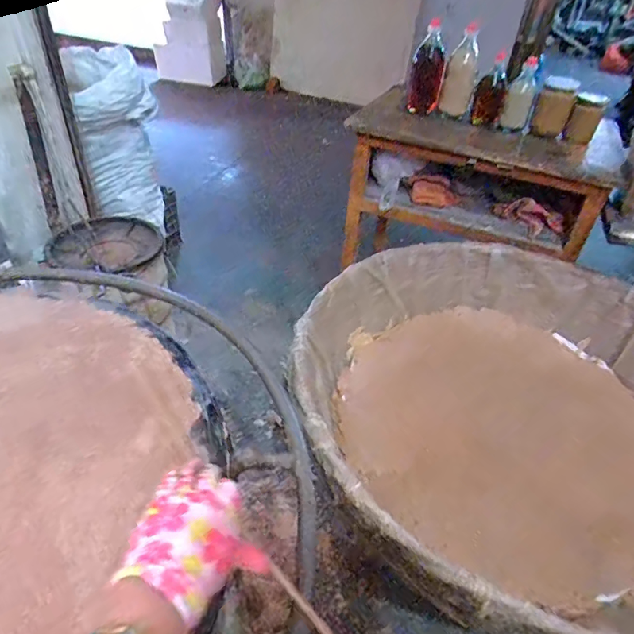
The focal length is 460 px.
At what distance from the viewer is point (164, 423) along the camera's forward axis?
1.625 feet

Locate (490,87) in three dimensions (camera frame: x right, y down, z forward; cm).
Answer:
(38.4, -50.7, 102.0)

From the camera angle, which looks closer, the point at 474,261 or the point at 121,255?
the point at 474,261

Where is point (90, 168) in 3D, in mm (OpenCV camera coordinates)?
(-730, -481, 1489)

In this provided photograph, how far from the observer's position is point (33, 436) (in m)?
0.480

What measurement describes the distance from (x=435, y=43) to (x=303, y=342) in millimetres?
804

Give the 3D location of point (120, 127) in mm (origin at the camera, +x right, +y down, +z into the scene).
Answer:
(-636, -613, 1491)

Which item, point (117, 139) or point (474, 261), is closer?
point (474, 261)

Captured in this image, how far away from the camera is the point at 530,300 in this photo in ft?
3.461

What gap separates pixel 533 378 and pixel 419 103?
0.668m

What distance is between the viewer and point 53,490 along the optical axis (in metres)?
0.441

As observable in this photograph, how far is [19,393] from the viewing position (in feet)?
1.703

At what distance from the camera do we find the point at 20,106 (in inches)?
43.87

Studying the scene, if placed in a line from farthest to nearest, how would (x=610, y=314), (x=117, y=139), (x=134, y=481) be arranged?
1. (x=117, y=139)
2. (x=610, y=314)
3. (x=134, y=481)

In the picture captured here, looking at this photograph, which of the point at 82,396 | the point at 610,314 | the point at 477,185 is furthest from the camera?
the point at 477,185

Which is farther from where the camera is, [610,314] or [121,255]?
[121,255]

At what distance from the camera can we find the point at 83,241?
1127mm

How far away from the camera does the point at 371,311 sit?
3.287 ft

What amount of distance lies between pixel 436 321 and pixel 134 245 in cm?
76.4

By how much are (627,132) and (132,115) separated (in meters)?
1.387

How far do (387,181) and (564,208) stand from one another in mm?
398

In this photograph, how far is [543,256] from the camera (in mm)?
956

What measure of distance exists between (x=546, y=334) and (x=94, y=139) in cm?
142.9
